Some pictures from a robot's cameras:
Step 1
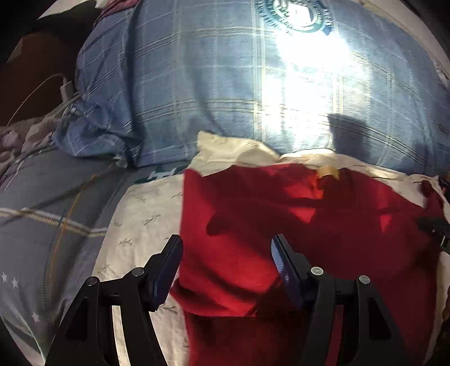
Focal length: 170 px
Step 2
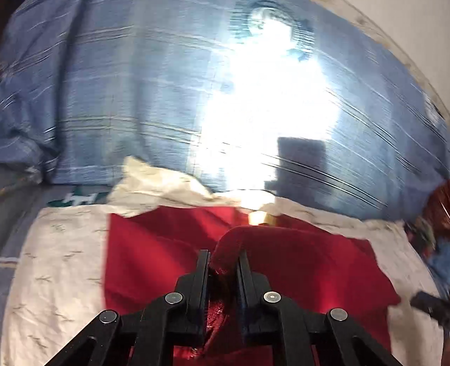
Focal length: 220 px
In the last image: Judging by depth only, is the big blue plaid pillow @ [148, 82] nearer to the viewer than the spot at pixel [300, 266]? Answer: No
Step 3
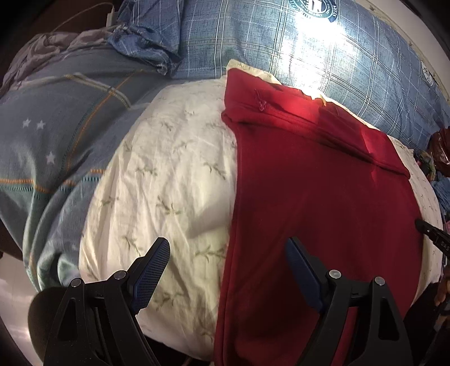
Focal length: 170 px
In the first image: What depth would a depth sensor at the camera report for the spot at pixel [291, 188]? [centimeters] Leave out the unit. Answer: 21.6
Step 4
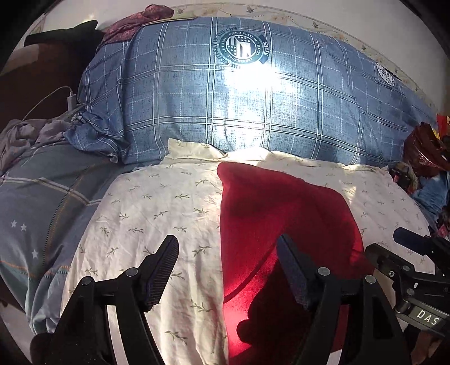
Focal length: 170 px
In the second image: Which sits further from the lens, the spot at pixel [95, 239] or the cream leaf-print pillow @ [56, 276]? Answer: spot at pixel [95, 239]
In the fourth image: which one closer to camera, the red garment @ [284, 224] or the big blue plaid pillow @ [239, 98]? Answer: red garment
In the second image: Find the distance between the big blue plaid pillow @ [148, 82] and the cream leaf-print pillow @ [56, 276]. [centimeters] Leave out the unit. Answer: 29.1
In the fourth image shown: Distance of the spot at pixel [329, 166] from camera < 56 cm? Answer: Yes
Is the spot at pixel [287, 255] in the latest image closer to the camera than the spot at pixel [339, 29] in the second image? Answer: Yes
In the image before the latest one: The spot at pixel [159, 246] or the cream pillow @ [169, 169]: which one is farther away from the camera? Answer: cream pillow @ [169, 169]
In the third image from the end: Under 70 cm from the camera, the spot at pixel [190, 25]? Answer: Yes
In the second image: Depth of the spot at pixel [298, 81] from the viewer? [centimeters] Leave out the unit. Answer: 34.4
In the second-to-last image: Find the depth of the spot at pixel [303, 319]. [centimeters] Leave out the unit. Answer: 10.0
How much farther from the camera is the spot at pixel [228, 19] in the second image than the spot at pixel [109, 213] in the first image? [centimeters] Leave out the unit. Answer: 4.4
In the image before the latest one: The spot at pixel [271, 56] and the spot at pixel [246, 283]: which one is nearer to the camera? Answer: spot at pixel [246, 283]
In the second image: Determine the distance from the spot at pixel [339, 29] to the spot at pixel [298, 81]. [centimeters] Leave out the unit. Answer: 17.7
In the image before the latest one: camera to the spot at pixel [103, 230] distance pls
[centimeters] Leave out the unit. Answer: 12.9
